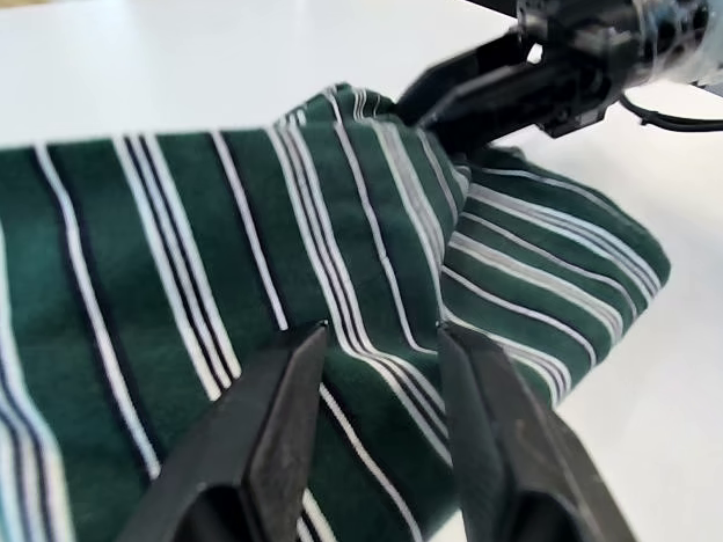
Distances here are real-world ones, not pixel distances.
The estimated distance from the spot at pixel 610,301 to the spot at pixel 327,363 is 12.2 cm.
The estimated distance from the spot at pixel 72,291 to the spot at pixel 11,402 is 2.6 cm.
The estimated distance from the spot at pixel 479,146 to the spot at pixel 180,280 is 14.2 cm.
